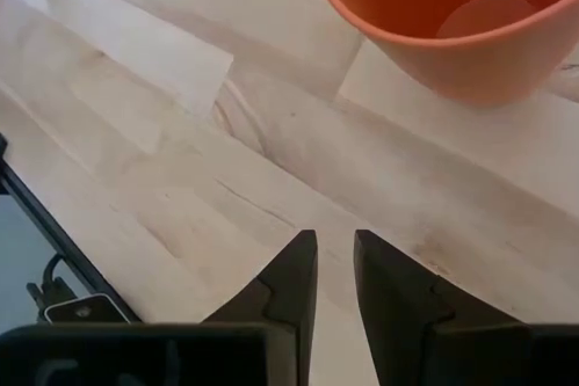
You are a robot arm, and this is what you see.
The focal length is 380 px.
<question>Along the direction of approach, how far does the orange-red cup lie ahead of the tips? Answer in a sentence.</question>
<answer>The orange-red cup lies ahead of the gripper tips, along the gripper axis, by 0.101 m.</answer>
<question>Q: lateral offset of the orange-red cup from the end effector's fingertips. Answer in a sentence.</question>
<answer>Centering the tool tip on the orange-red cup calls for a sideways translation of 0.056 m to the right.</answer>
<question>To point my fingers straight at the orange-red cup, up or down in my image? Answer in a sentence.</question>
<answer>For pointing at the orange-red cup, the required shift in the wrist image is up.</answer>
